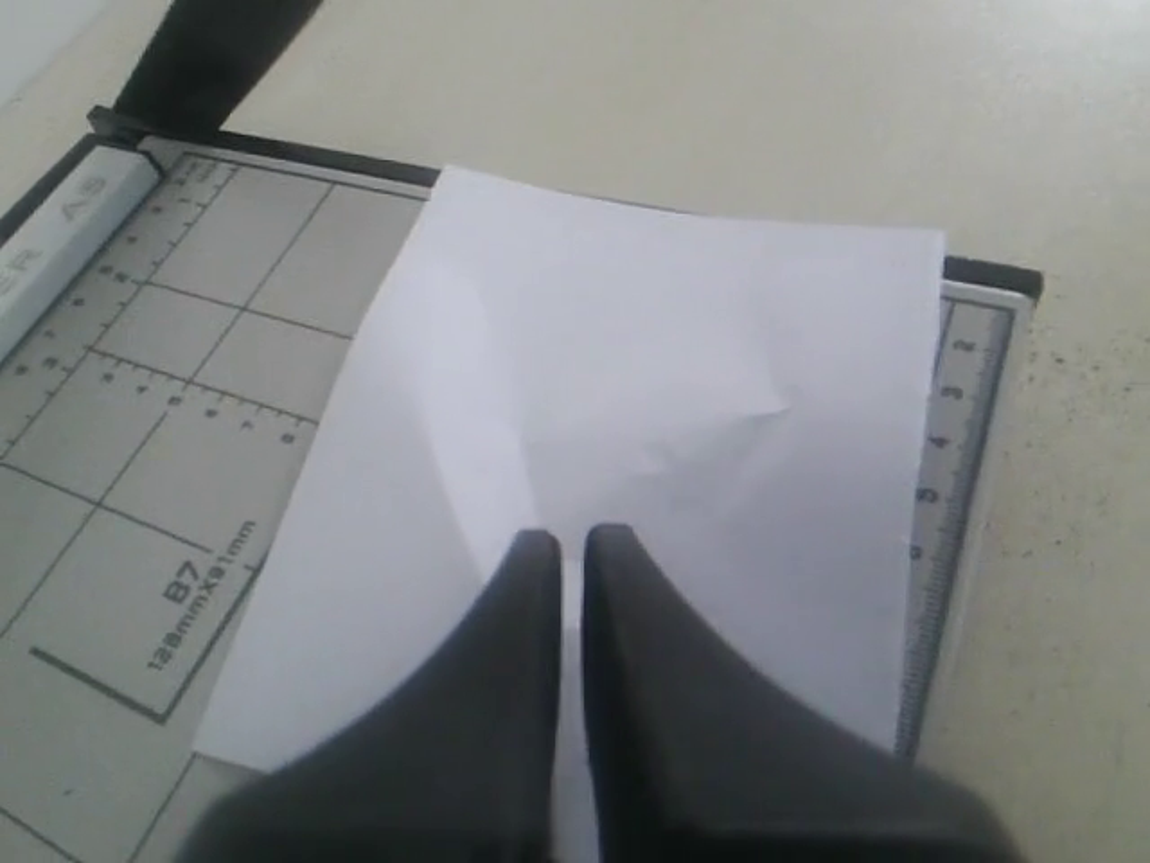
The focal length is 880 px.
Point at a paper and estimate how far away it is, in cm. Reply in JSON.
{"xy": [568, 364], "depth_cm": 17.4}
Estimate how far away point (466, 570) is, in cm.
15.4
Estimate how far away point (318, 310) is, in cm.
19.5
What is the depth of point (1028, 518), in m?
0.173
